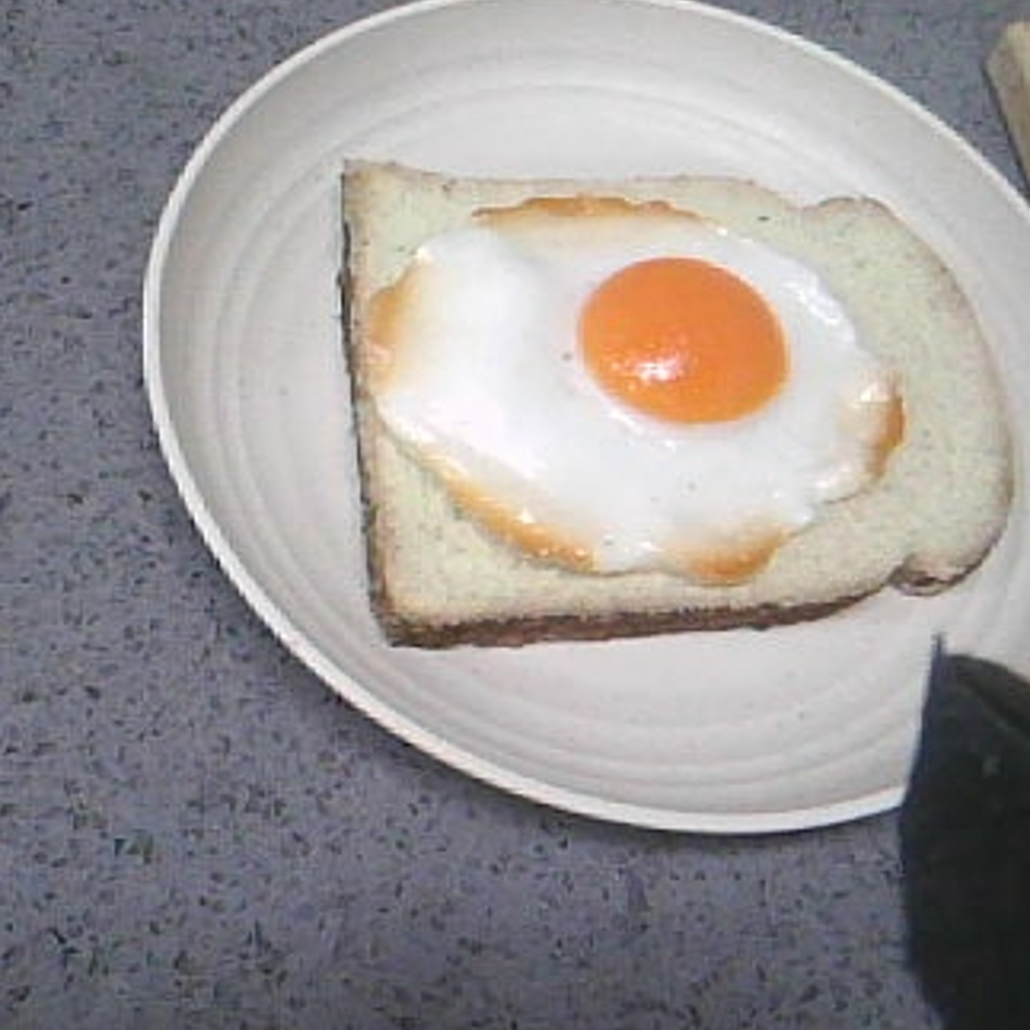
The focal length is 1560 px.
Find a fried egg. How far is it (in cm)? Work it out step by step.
Location: (642, 374)
Edges: (477, 217), (781, 544)
Apparent size = sqrt((781 - 477)^2 + (544 - 217)^2) = 446 px
Physical size ≈ 9.0 cm
Depth = focal length * physical size / apparent size = 1560 * 9.0 / 446 = 31.5 cm
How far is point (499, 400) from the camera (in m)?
0.298
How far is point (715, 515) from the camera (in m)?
0.295
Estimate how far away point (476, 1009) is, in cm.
26.0
